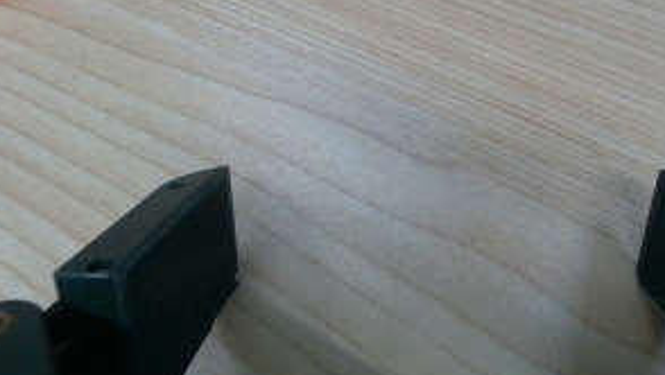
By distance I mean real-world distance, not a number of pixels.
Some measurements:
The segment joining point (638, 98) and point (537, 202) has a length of 1.6 inches.
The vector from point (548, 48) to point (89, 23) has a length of 4.8 inches.
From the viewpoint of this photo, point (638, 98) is 4.4 inches away.
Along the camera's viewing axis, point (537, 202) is 4.1 inches out.
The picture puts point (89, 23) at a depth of 5.5 inches.
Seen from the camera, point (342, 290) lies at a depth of 3.9 inches.
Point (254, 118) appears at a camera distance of 4.7 inches.
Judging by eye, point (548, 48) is 4.7 inches from the camera.
